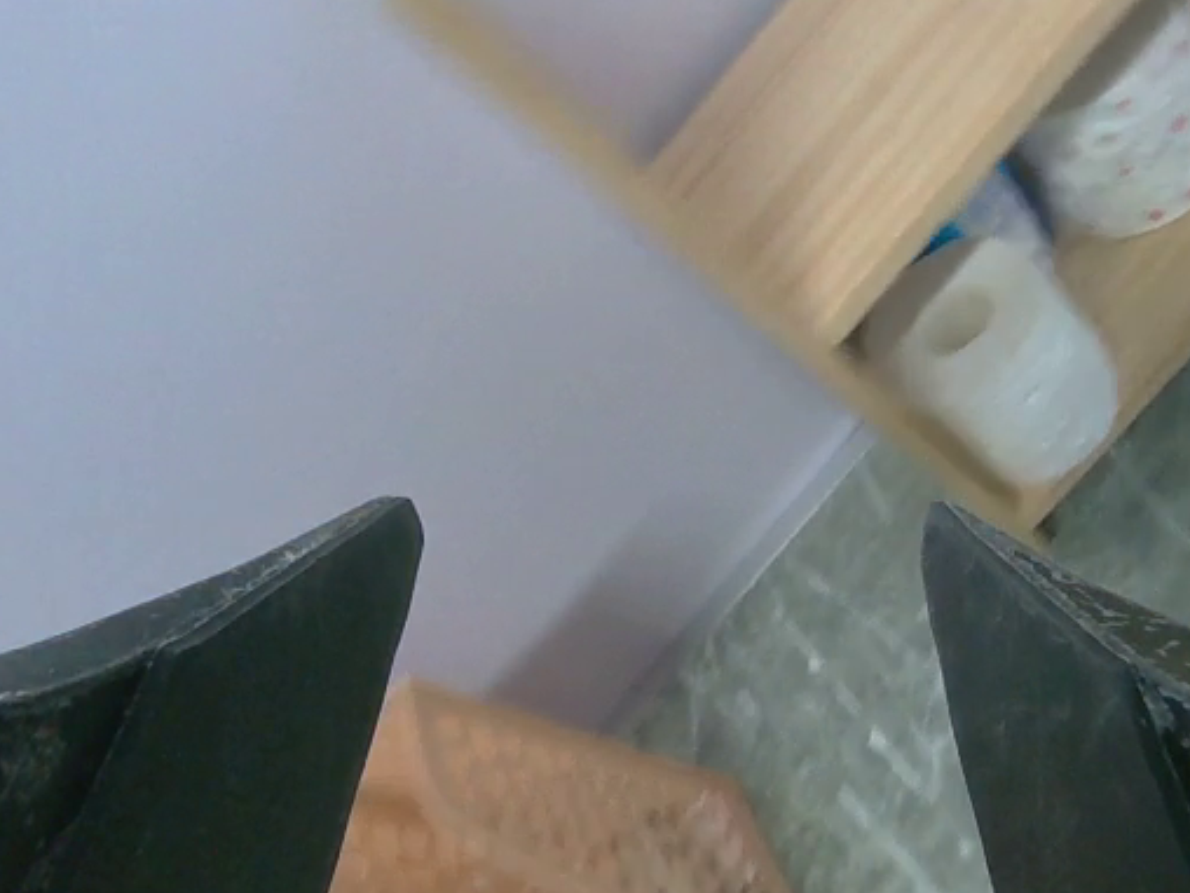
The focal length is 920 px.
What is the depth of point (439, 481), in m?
0.571
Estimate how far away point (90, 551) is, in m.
0.491
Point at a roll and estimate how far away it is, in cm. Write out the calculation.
Position in the image: (978, 336)
Edge pixels: (947, 425), (1060, 288)
Apparent size = sqrt((1060 - 947)**2 + (425 - 288)**2) = 178 px
True size ~ 9.1 cm
Distance from the camera = focal length * true size / apparent size = 920 * 9.1 / 178 = 47.0 cm
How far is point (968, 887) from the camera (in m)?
0.507
